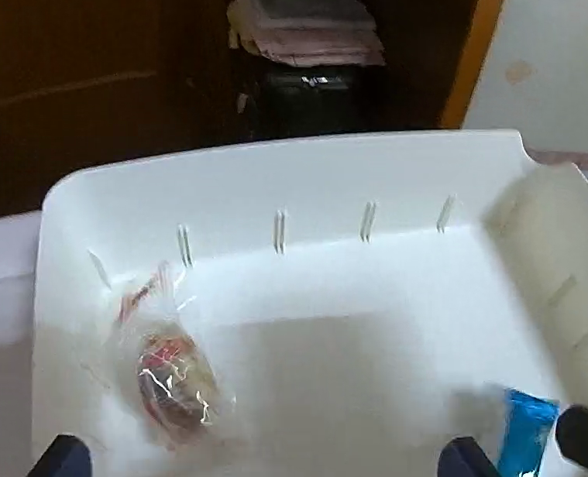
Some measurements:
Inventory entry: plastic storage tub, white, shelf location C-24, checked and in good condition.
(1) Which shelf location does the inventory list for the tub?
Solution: The inventory lists shelf location C-24.
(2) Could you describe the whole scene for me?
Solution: A white plastic bin with a few ribs along its far wall takes up most of the view, with a clear wrapped item on its left and a shiny blue packet at its lower right. Behind it are dark brown wooden surfaces and a stack of folded cloth. Dark gripper tips show along the bottom edge.
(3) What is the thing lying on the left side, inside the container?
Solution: A clear plastic-wrapped item, reddish-brown inside
(4) How far away from the viewer does the large white bin @ (286, 176) sit, in centimeters? Roughly is fine. Leave out the unit.
Solution: 27
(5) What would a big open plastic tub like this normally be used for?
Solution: It is normally used for holding, storing or carrying things.
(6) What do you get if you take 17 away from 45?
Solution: Taking 17 away from 45 leaves 28.
